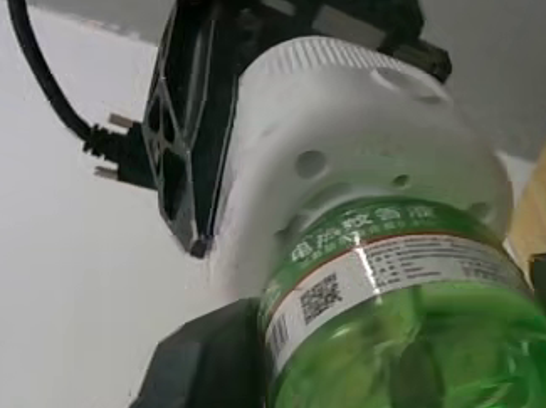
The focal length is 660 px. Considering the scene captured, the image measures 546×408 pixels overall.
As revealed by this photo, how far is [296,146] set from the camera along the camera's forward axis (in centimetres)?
10.7

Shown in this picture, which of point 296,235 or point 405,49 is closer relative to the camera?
point 296,235

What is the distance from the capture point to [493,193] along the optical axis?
11.8 centimetres

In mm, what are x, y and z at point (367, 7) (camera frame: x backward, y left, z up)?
(-166, -24, 49)

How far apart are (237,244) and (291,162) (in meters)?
0.019

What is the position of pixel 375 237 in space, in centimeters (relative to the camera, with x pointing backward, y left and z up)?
(-9.2, -1.5, -0.5)

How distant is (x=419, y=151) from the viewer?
0.360 ft

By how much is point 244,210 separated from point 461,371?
0.046m

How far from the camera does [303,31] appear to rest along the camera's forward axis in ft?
0.539

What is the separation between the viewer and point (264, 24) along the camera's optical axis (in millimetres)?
163

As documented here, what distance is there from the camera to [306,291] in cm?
9.0

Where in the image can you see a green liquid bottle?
(405, 365)

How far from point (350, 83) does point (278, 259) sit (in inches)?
1.28

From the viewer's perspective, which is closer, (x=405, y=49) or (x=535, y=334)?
(x=535, y=334)

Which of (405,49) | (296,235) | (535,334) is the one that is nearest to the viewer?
(535,334)

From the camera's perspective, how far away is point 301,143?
10.7 centimetres

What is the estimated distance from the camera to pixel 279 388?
84 millimetres
